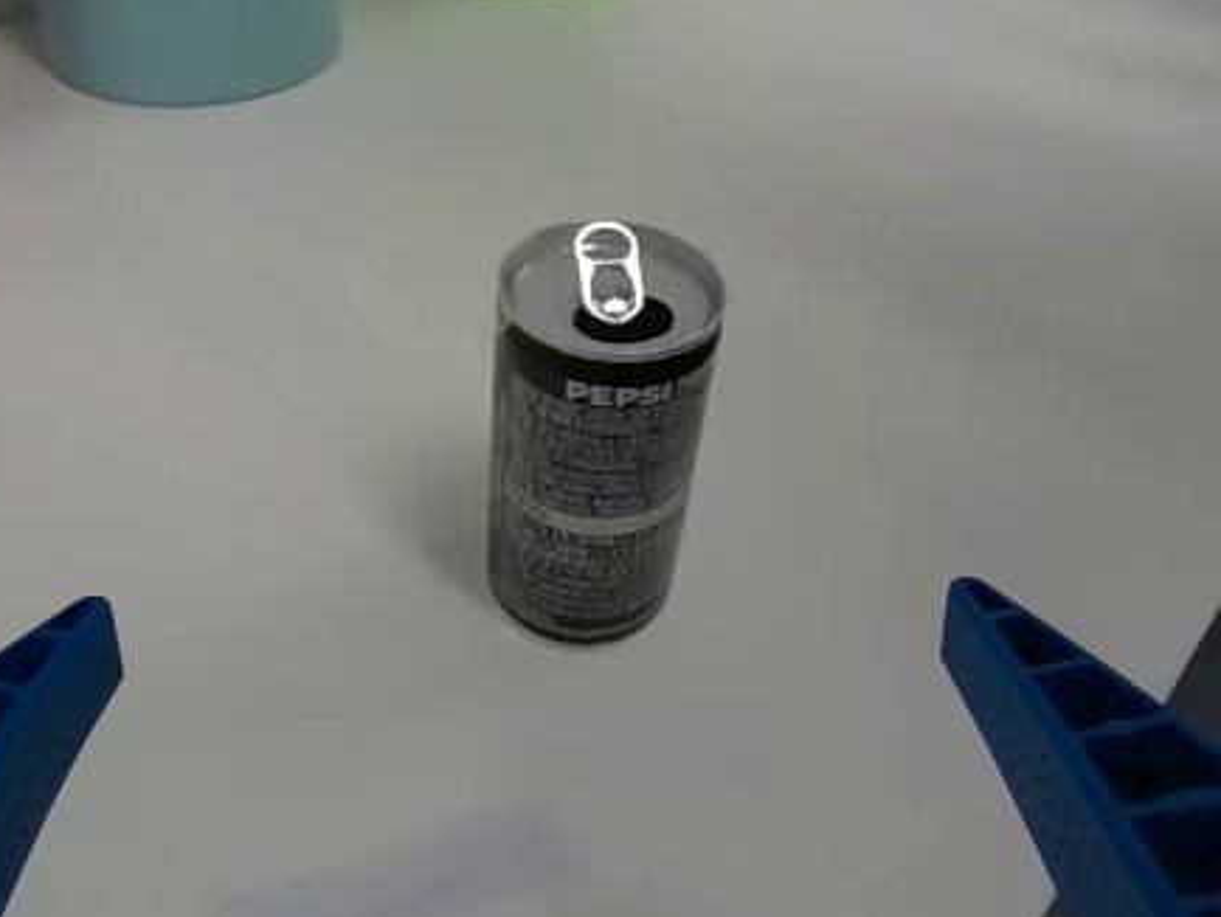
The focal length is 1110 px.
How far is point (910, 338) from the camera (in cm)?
40.8
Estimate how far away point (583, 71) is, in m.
0.57
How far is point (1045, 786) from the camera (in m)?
0.12
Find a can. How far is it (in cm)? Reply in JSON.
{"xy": [603, 369], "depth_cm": 23.7}
